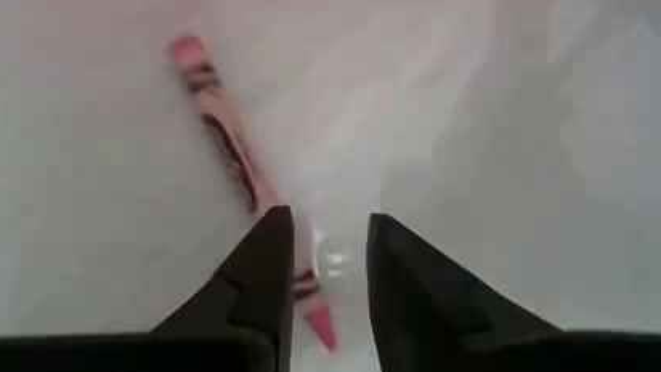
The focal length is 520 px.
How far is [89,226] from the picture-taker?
142 millimetres

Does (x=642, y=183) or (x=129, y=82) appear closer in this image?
(x=129, y=82)

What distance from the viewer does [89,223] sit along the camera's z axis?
0.465ft

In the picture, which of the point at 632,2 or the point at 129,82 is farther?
the point at 632,2

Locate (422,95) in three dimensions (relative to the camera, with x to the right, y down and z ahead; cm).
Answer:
(3.0, -3.0, 17.4)

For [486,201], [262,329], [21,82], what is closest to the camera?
[262,329]

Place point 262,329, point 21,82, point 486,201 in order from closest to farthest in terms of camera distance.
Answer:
point 262,329
point 21,82
point 486,201

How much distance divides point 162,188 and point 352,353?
0.248 feet

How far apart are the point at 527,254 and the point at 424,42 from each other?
0.260 feet

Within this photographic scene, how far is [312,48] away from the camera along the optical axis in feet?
0.529

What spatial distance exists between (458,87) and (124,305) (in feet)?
0.409

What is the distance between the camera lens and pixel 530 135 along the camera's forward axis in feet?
0.608

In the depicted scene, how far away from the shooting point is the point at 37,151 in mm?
137

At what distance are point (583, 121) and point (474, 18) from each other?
54mm

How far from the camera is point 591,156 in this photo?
0.630ft

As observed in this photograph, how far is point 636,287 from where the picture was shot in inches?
7.75

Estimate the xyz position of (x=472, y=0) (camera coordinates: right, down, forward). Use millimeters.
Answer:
(48, -63, 178)

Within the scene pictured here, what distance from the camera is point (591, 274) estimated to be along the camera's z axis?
0.192 m

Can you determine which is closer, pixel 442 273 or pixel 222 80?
pixel 442 273

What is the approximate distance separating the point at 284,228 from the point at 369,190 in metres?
0.076

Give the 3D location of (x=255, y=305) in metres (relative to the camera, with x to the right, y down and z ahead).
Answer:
(-0.010, 0.015, 0.066)

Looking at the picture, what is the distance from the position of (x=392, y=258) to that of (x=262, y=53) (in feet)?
0.296

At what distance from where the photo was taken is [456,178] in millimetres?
177
